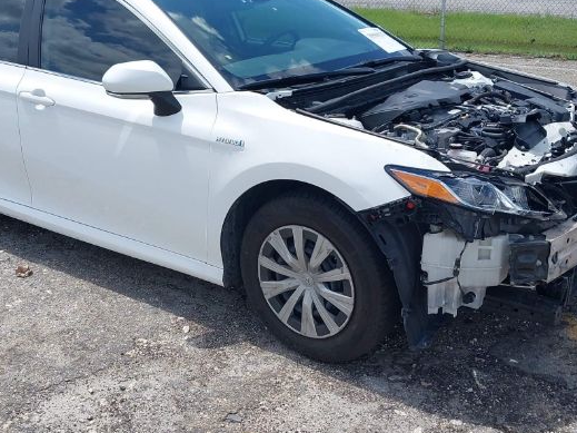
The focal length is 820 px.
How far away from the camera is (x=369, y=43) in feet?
15.1

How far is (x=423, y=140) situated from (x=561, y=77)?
22.5 feet

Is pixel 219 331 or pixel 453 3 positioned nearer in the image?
pixel 219 331

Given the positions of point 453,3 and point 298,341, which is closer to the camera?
point 298,341

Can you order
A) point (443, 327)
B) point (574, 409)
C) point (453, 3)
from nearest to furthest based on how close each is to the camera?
point (574, 409), point (443, 327), point (453, 3)

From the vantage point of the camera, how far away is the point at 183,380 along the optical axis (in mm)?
3544

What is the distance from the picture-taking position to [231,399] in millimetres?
3404

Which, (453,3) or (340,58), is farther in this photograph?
(453,3)

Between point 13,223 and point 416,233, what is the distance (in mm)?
3167

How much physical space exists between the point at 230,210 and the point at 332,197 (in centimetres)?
53

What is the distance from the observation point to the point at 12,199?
4672mm

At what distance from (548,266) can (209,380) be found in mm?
1473

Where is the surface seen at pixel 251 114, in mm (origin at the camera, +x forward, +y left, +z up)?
(3589, 162, 453)

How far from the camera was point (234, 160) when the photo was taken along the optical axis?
3.59m

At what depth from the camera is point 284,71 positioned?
13.1 ft

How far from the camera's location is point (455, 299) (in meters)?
3.27

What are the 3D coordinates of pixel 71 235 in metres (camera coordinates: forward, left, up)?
(4.40, 1.18, -0.10)

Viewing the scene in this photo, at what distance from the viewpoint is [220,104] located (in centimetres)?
369

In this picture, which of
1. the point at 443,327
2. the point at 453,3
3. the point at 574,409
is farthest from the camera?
the point at 453,3

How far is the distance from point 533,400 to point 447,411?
0.36 meters

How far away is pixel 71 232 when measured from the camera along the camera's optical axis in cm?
439

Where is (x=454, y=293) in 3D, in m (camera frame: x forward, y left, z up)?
(3.25, -0.65, -0.30)

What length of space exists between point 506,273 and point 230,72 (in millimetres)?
1549
